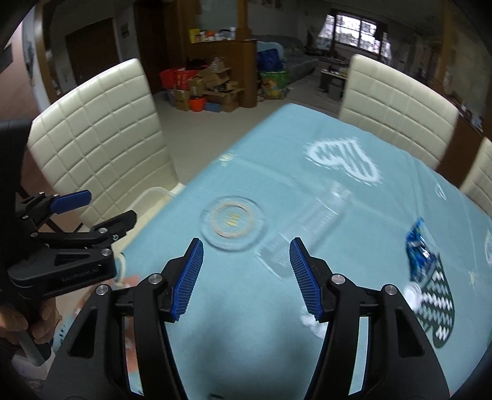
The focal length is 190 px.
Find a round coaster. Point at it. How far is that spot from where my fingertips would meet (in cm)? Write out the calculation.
Where the fingertips would meet: at (247, 249), depth ≈ 12.9 cm
Round coaster: at (233, 221), depth ≈ 25.6 cm
Ahead = object depth - fingertip depth = 25.6 - 12.9 = 12.7 cm
Right of the fingertips ≈ -1.8 cm
Down from the fingertips ≈ -0.4 cm
Distance = sqrt(ahead^2 + right^2 + down^2) = sqrt(12.7^2 + (-1.8)^2 + (-0.4)^2) = 12.8 cm
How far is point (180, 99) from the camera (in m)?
2.100
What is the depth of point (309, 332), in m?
0.160
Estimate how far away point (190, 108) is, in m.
2.177
